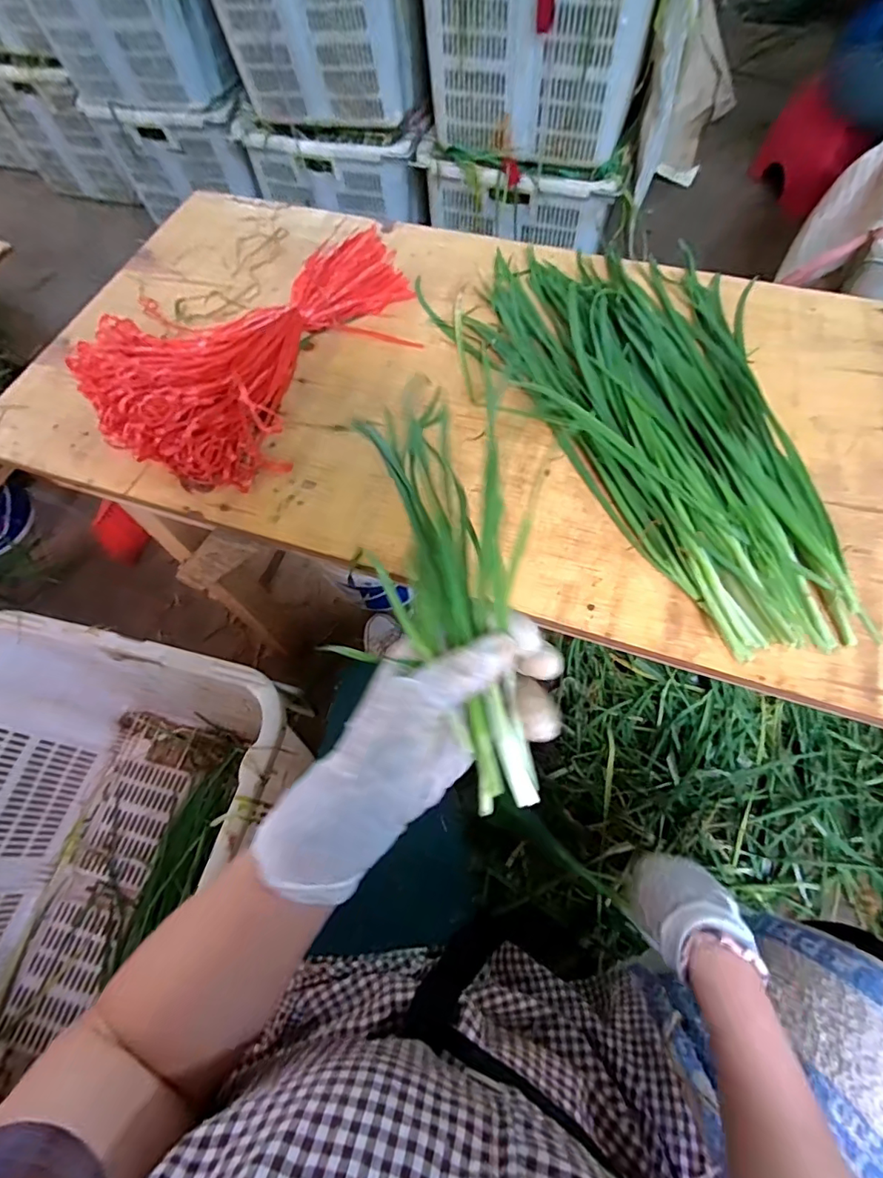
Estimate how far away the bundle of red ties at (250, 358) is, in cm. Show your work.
Edge pixels: (86, 401), (413, 289)
True span ≈ 33.1 cm
Span in pixels = sqrt((413 - 86)^2 + (401 - 289)^2) = 346 px
Focal length ≈ 520 px
Distance = focal length * true span / span in pixels = 520 * 33.1 / 346 = 49.7 cm
